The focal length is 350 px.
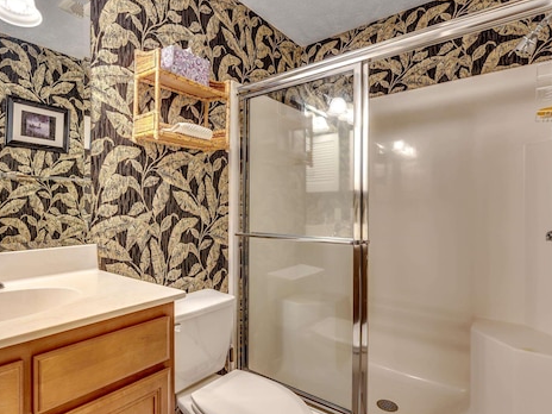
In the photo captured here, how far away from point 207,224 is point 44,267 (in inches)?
32.9

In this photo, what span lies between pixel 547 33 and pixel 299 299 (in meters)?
1.95

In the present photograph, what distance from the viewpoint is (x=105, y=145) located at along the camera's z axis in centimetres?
142

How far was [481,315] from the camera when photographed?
220 cm

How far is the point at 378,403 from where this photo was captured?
209 cm

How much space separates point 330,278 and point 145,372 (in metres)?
1.15

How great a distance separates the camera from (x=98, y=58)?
140 centimetres

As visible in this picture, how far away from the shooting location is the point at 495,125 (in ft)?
7.12

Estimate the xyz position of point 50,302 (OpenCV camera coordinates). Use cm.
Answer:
(-76, 32, 108)

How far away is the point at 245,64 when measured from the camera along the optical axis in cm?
219

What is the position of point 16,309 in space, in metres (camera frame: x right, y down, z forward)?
(-0.84, 0.33, 1.04)

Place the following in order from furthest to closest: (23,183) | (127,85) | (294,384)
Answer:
(294,384)
(127,85)
(23,183)

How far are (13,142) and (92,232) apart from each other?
453 millimetres

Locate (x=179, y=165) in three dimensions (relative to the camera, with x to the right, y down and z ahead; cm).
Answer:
(-50, -21, 173)

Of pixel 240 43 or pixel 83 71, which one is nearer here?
pixel 83 71

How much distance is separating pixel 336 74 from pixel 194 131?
2.49 feet

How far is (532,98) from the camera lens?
2.03m

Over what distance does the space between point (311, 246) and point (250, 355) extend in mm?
791

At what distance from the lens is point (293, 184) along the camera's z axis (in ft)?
6.66

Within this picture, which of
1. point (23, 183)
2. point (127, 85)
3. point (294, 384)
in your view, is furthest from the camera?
point (294, 384)

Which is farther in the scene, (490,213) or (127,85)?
(490,213)

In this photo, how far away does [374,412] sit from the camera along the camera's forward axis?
6.52ft
